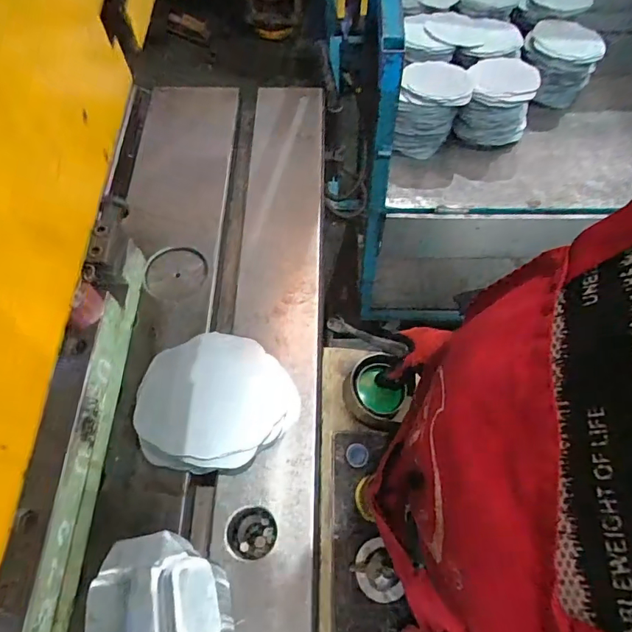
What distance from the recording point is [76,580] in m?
0.488

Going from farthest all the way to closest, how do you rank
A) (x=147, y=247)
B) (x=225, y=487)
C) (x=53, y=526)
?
(x=147, y=247) > (x=225, y=487) > (x=53, y=526)

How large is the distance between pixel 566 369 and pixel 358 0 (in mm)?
710

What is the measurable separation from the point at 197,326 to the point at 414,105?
2.364 ft

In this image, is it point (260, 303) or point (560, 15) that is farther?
point (560, 15)

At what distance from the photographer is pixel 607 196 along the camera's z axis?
1.088 meters

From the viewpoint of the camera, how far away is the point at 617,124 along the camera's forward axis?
3.656 ft

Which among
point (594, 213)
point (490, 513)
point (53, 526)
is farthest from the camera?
point (594, 213)

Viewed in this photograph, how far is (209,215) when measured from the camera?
717 mm

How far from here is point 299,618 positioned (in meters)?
0.484

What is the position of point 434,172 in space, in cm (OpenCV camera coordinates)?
(28.1, -33.9, 115.2)

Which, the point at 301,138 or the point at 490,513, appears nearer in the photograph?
the point at 490,513

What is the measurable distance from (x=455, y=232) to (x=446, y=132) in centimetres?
22.4

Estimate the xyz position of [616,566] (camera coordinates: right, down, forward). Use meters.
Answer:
(0.130, 0.108, 0.211)

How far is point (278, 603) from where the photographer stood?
1.602 ft

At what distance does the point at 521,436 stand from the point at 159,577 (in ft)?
1.100

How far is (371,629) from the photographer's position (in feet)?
1.787

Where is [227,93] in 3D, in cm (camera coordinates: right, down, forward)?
(-14.4, -36.0, 78.8)

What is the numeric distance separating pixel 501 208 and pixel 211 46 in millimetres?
1919

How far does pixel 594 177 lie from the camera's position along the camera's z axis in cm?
107.6

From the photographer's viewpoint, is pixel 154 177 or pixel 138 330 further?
pixel 154 177

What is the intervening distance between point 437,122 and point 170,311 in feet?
2.523

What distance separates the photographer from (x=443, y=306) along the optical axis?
5.225 ft
